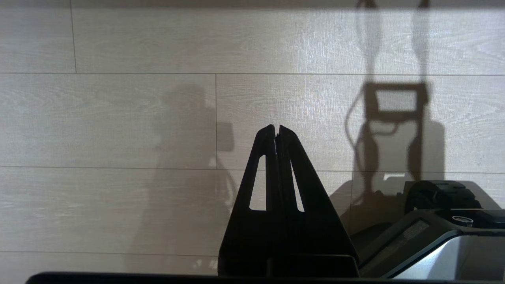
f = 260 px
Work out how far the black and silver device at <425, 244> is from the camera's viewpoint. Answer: 305 mm.
